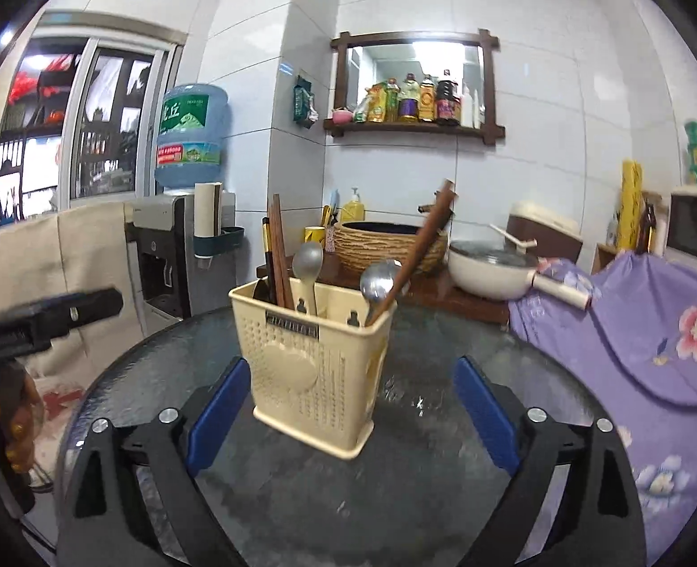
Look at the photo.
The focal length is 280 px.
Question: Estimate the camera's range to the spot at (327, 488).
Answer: 20.3 cm from the camera.

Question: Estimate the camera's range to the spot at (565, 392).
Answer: 31.1 cm from the camera.

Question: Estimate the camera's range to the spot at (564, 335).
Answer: 51.7 cm from the camera.

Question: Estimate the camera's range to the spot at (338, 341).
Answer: 19.7 cm from the camera.

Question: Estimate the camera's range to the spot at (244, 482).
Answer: 19.6 cm from the camera.

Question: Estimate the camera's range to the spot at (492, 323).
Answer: 65.1 cm from the camera.

